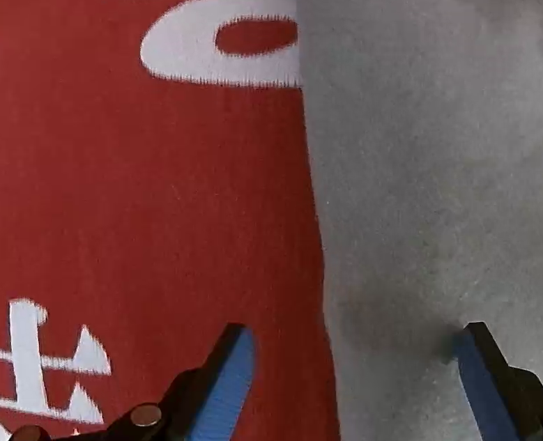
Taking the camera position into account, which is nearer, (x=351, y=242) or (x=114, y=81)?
(x=351, y=242)

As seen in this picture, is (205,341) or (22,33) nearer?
(205,341)

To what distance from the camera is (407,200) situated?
123 mm

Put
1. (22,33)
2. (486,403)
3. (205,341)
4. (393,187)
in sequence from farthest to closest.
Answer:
(22,33), (205,341), (393,187), (486,403)

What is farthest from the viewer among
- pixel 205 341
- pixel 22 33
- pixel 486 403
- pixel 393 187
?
pixel 22 33

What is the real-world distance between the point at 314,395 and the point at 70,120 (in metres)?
0.172

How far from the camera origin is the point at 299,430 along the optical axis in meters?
0.169

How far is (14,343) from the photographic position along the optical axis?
0.594 feet

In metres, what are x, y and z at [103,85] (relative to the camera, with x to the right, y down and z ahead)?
(-0.086, -0.066, 0.196)

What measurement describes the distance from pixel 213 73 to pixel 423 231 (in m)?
0.124

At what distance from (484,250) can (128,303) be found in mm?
143

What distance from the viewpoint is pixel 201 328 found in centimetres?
17.5

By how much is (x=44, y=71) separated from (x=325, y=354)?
0.204m

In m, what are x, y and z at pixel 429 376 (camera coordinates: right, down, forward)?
(0.046, 0.048, 0.118)

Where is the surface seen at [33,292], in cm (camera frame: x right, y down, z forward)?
(-11.7, 3.3, 18.3)

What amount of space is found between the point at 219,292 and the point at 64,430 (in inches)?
4.30

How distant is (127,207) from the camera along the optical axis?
0.605 feet

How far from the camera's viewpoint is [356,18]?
0.140 m

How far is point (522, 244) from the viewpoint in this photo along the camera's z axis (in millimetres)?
122

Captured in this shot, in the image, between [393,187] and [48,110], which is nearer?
[393,187]

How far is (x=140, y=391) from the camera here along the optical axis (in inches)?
6.83

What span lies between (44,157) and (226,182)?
0.097 m

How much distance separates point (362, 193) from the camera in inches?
5.12
